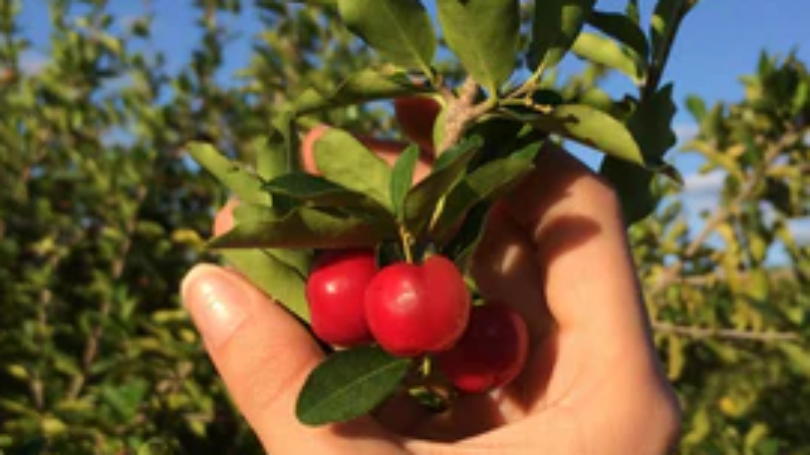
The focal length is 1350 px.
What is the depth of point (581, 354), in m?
0.290
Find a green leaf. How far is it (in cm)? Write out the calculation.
Location: (306, 228)
Edges: (210, 243), (393, 226)
Span in pixels = sqrt((393 - 210)^2 + (243 - 226)^2) = 184 px
Physical span: about 3.5 cm
Distance = focal length * physical span / span in pixels = 1350 * 3.5 / 184 = 25.7 cm
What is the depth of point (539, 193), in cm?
29.5
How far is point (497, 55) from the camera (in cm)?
26.0
